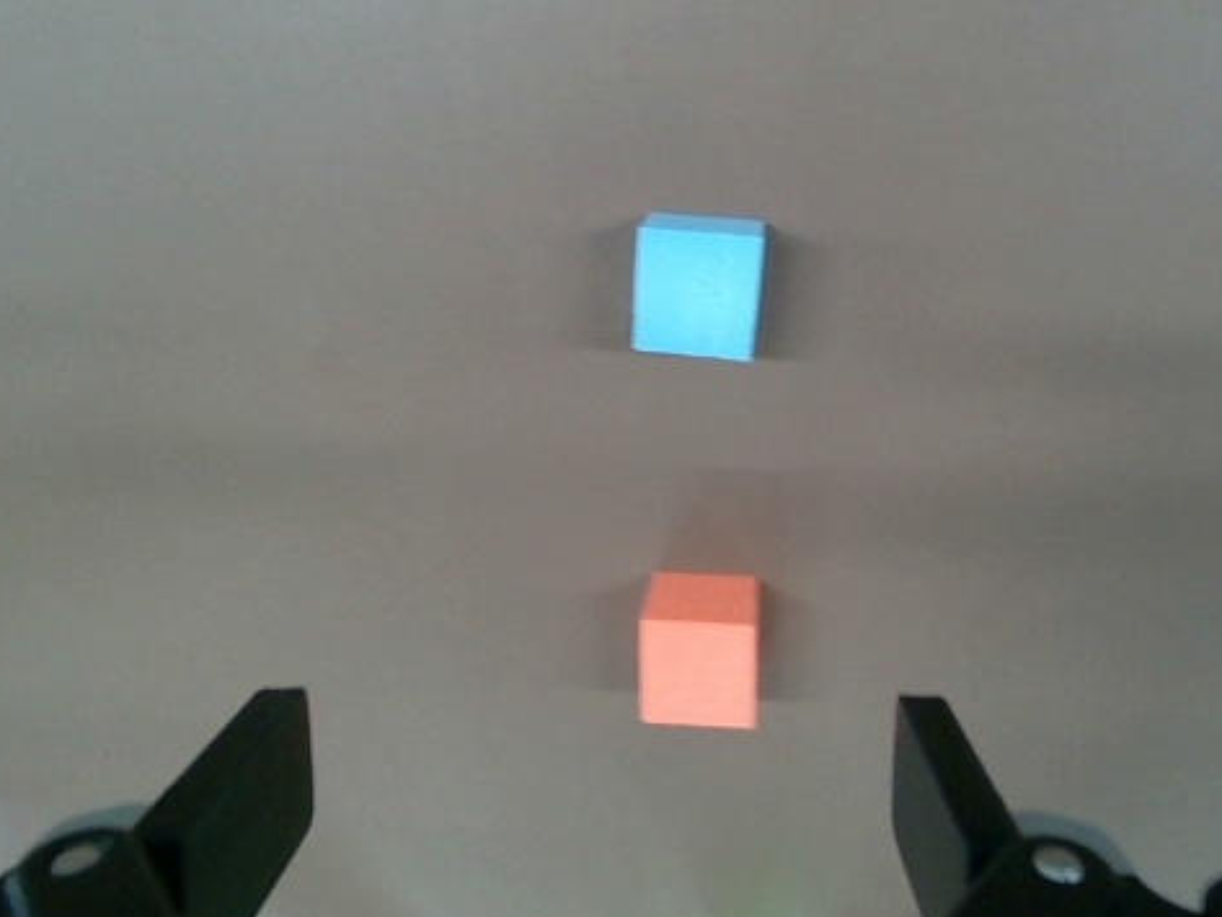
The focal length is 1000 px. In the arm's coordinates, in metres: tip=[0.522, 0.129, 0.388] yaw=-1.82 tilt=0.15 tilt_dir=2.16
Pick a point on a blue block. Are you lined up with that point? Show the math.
Blue block: at (698, 280)
Spot straight below the gripper: (718, 323)
Error right in the image ~ -0.009 m
Error up in the image ~ 0.022 m
Image right, in the arm's axes = (cos(yaw), sin(yaw)) = (cos(-1.82), sin(-1.82)) = (-0.247, -0.969)
Image up, in the arm's axes = (-sin(yaw), cos(yaw)) = (0.969, -0.247)
Move = error right * image right + error up * image up = -0.009 * (-0.247, -0.969) + 0.022 * (0.969, -0.247) = (0.024, 0.003) m
Target = tip + move = (0.522, 0.129) + (0.024, 0.003) = (0.546, 0.132) m
Length of the move = sqrt(0.024**2 + 0.003**2) = 0.024 m
Lined up (within 0.02 m)? 0.024 >= 0.02, so no
